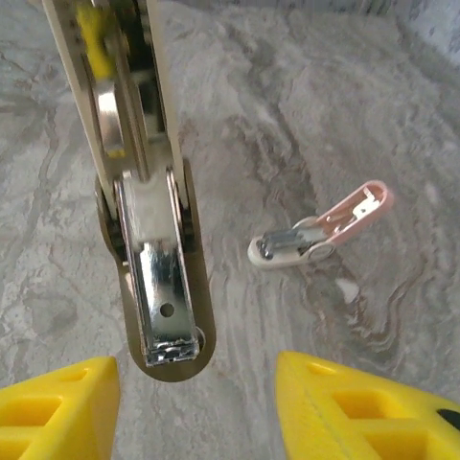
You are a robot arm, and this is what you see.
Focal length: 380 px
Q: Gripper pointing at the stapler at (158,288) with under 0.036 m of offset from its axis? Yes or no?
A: Yes
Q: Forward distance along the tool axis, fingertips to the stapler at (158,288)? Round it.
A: Approx. 0.02 m
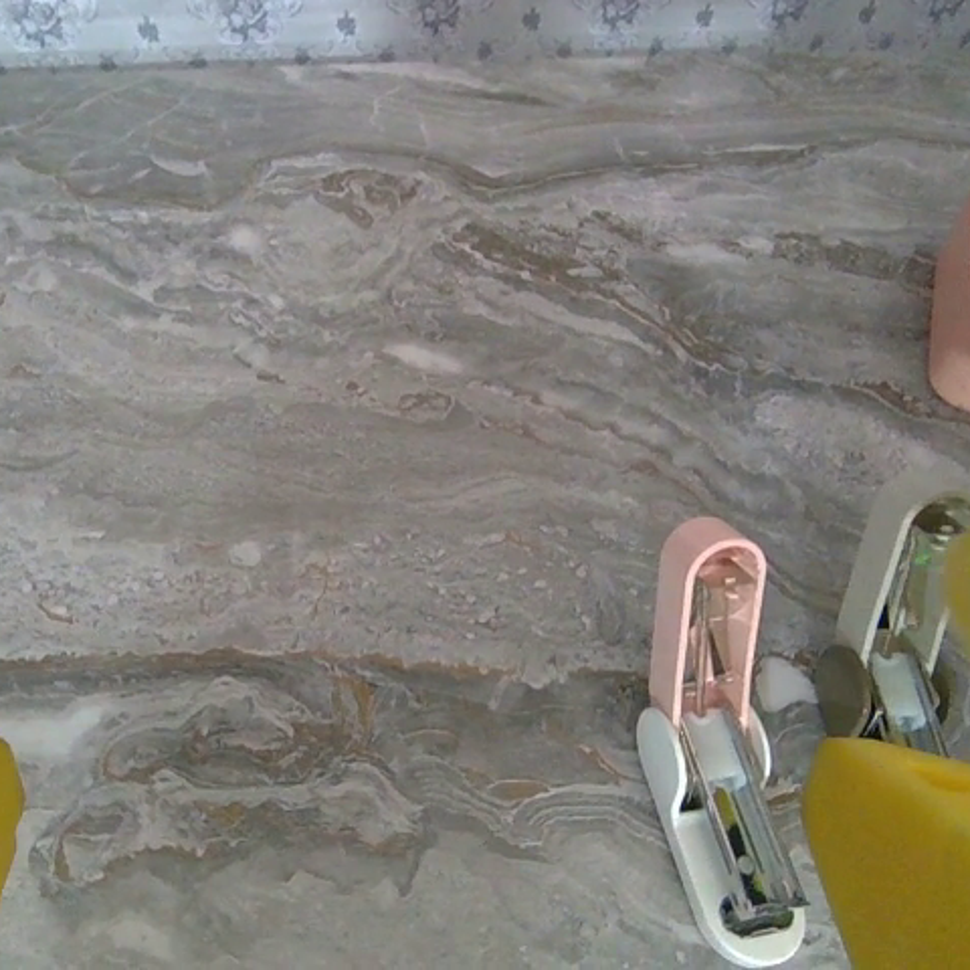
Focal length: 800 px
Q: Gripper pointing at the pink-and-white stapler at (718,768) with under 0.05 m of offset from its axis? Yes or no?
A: No
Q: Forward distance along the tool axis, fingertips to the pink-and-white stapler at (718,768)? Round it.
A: Approx. 0.09 m
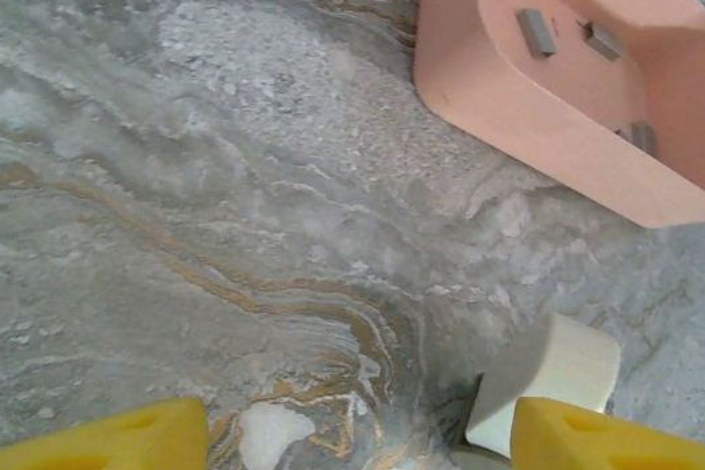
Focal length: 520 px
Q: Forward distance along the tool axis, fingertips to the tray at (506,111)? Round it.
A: Approx. 0.12 m
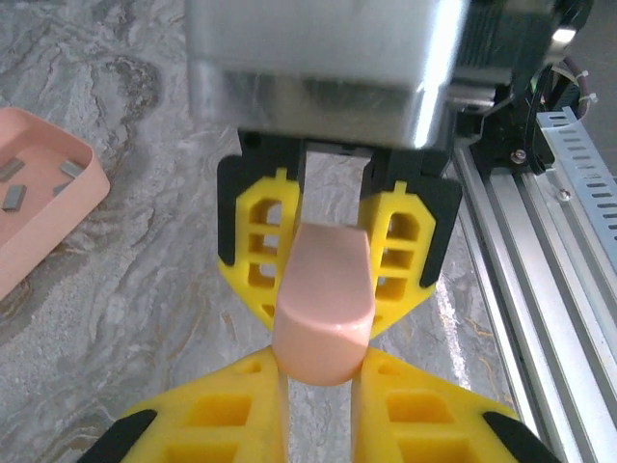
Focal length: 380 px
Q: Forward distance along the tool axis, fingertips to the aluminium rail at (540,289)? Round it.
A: Approx. 0.18 m
